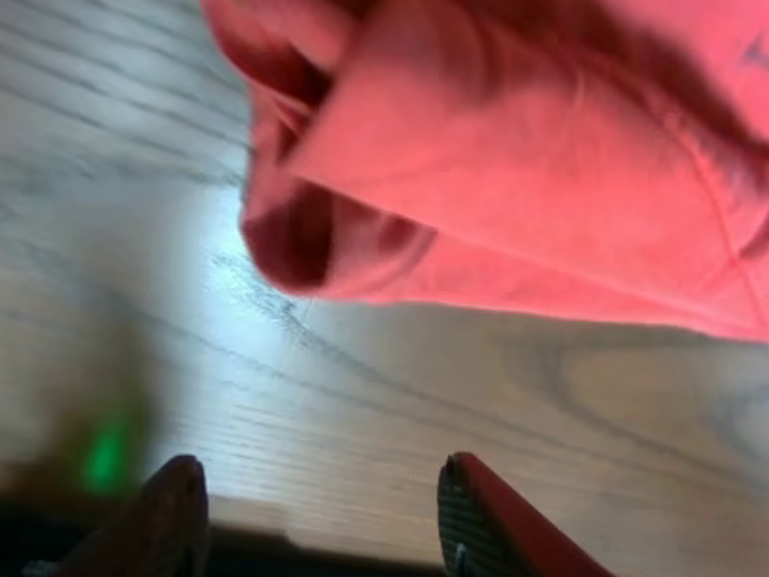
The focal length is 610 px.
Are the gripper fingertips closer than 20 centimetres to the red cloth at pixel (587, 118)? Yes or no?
yes
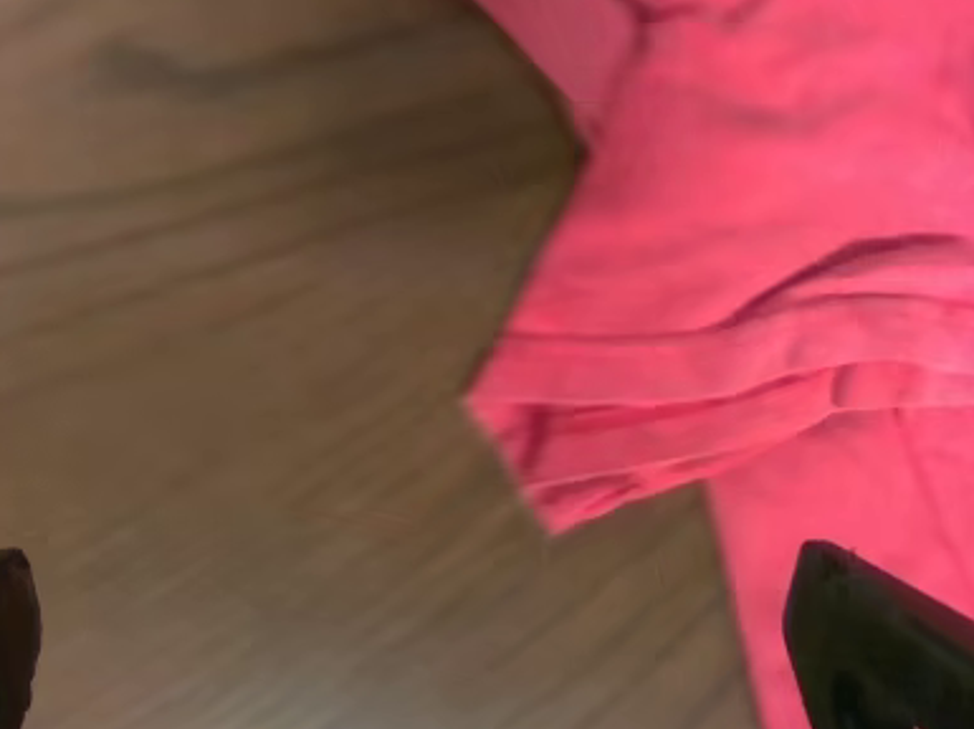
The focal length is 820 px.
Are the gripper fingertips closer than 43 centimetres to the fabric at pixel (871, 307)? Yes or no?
yes
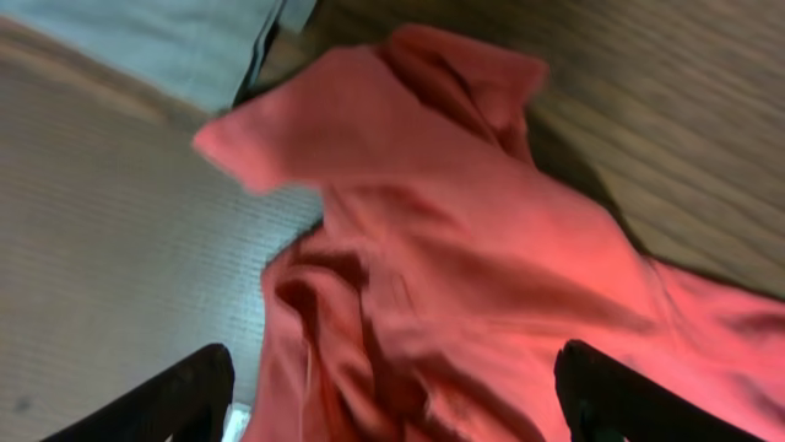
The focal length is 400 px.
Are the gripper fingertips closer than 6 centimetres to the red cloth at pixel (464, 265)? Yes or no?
no
